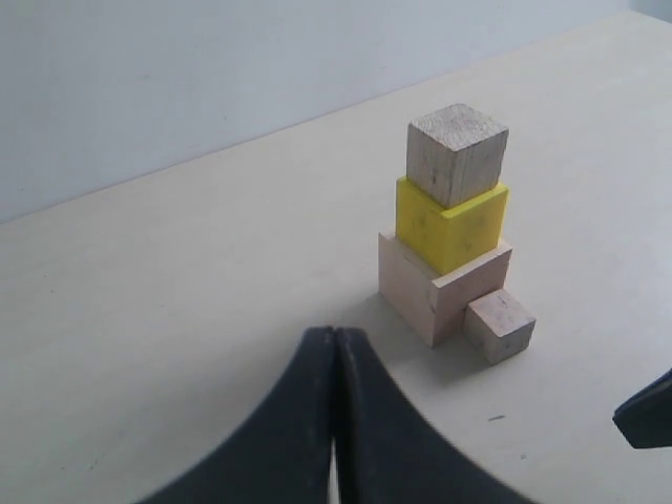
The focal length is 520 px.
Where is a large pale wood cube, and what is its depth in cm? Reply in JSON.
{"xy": [456, 147], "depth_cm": 33.6}
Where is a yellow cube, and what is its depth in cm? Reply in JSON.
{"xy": [452, 236], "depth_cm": 37.8}
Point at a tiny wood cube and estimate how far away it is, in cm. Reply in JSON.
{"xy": [498, 324], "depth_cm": 41.9}
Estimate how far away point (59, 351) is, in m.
0.471
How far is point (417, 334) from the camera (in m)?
0.463
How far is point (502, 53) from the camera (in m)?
0.869
